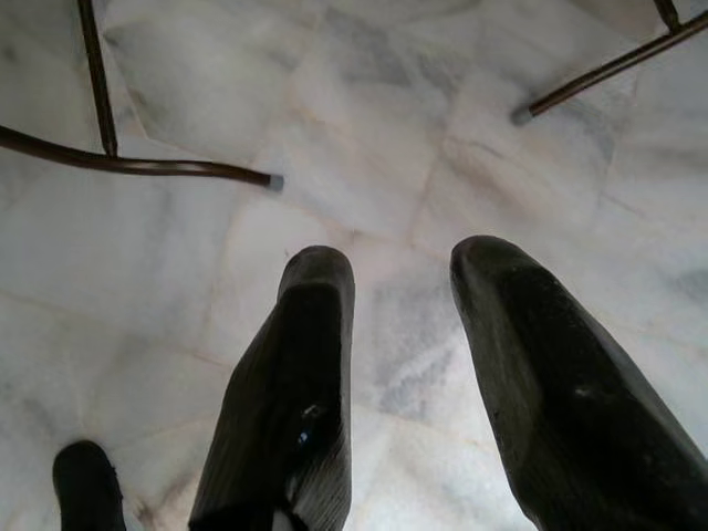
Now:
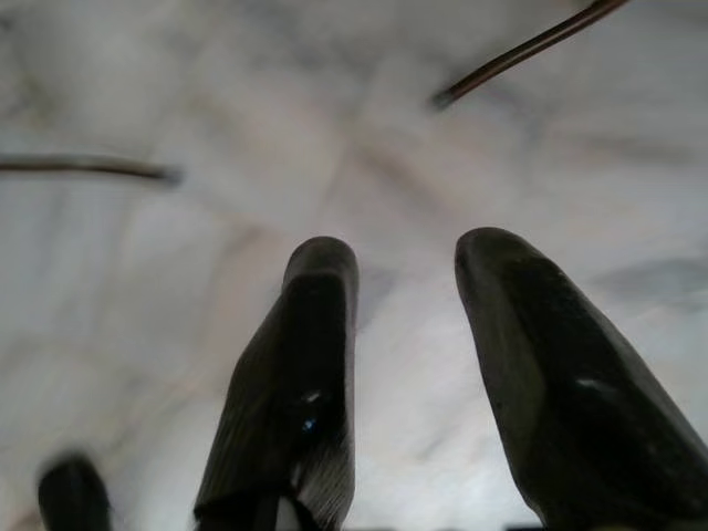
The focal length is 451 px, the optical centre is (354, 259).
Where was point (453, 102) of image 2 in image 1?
[532, 119]
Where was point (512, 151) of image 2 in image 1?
[590, 164]
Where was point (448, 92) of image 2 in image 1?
[527, 110]
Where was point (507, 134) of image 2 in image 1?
[584, 148]
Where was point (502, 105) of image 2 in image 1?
[579, 122]
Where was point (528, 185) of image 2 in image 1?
[606, 195]
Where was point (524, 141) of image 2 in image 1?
[601, 155]
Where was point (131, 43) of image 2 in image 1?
[232, 60]
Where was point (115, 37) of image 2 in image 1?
[218, 54]
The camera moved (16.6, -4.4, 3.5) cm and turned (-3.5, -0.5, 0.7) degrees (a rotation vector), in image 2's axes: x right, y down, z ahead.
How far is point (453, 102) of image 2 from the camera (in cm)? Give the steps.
Same point in image 1: (532, 119)
Lens distortion: small
Without the rotation = (532, 119) rotated by (3.5, 0.5, -0.7) degrees = (539, 85)
Shift in x = 539 − 453 = 86 px
Pixels from centre = 539 − 354 = 185 px
Depth = (focal length × move right − pixels from centre × move ahead) ÷ shift = (451 × 16.6 − 185 × 3.5) ÷ 86 = (7486.6 − 647.5) ÷ 86 = 6839.1 ÷ 86 = 79.5 cm
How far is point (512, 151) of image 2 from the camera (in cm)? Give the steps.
Same point in image 1: (590, 164)
Lens distortion: small
Without the rotation = (590, 164) rotated by (3.5, 0.5, -0.7) degrees = (597, 131)
Shift in x = 597 − 512 = 85 px
Pixels from centre = 597 − 354 = 243 px
Depth = (focal length × move right − pixels from centre × move ahead) ÷ shift = (451 × 16.6 − 243 × 3.5) ÷ 85 = (7486.6 − 850.5) ÷ 85 = 6636.1 ÷ 85 = 78.1 cm
